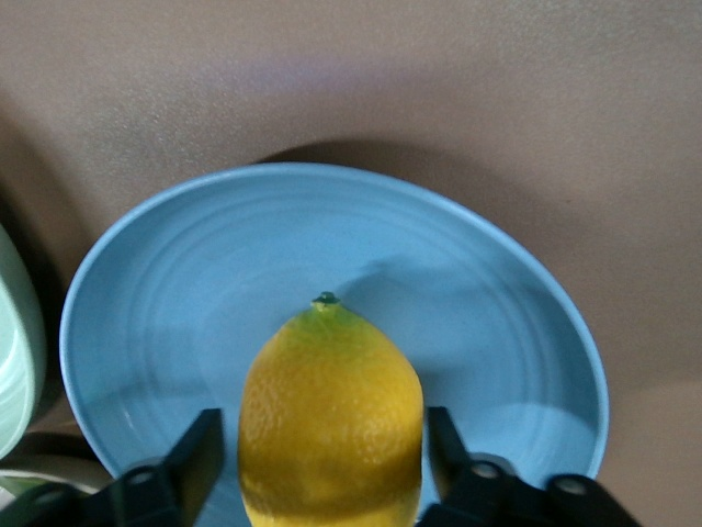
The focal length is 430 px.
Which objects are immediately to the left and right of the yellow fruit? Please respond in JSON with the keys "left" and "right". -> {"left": "black gripper finger", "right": "black gripper finger"}
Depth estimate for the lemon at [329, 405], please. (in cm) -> 11.4
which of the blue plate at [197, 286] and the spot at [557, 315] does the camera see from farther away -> blue plate at [197, 286]
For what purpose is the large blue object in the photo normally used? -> It is a plate, which is normally used for holding or serving food.
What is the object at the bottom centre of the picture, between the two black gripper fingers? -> It is a yellow lemon.
